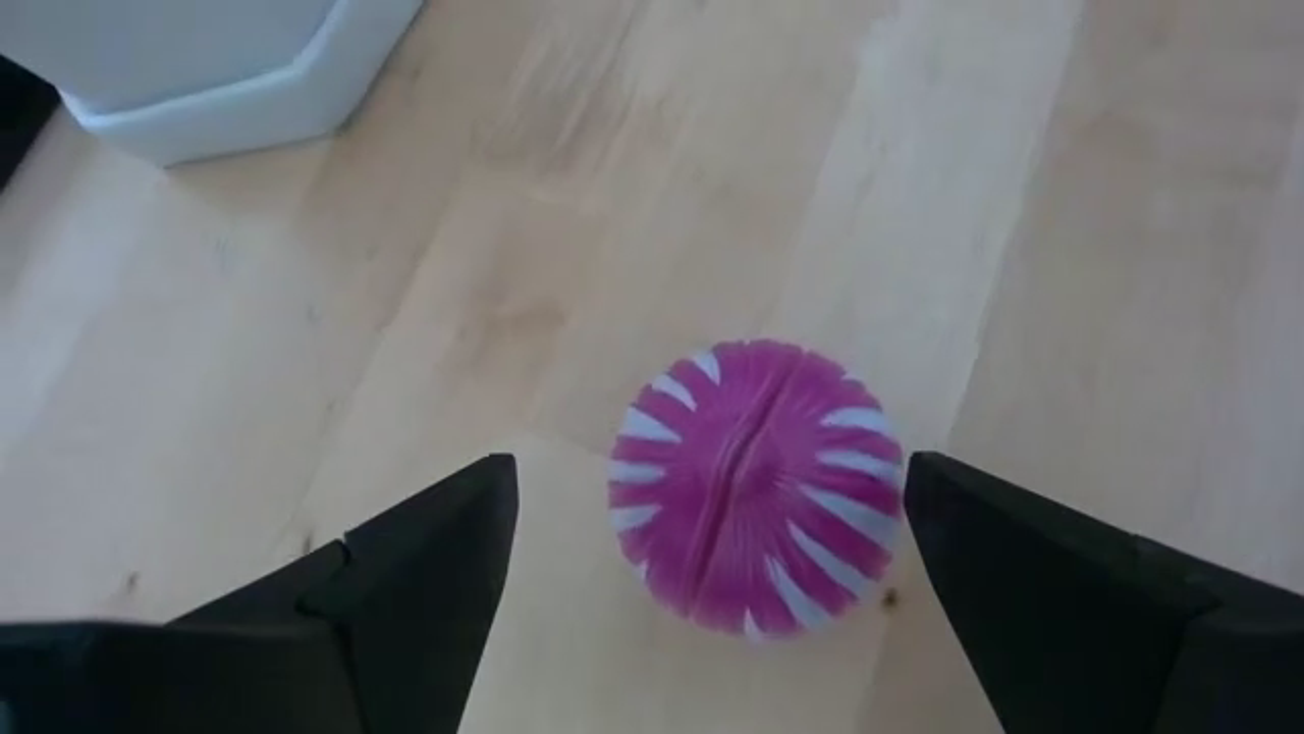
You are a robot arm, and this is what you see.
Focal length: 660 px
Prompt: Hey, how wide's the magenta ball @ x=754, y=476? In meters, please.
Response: 0.050 meters

